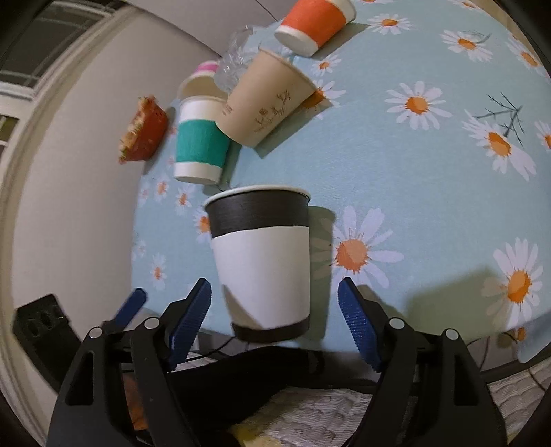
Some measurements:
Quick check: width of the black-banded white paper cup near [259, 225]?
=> approximately 5.9 centimetres
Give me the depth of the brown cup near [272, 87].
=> approximately 14.8 centimetres
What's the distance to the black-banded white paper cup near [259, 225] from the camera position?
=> approximately 11.4 centimetres
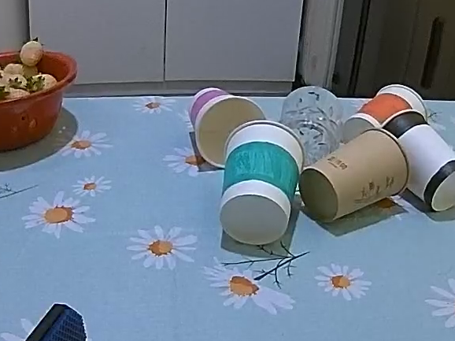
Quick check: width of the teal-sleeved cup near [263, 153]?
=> approximately 5.9 centimetres
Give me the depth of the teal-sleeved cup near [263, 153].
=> approximately 40.1 centimetres
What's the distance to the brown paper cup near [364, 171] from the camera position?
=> approximately 42.1 centimetres
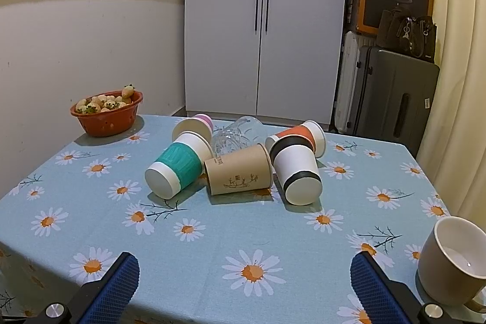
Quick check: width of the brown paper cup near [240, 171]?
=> approximately 5.7 centimetres
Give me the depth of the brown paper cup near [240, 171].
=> approximately 36.6 centimetres
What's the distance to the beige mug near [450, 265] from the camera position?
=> approximately 19.6 centimetres
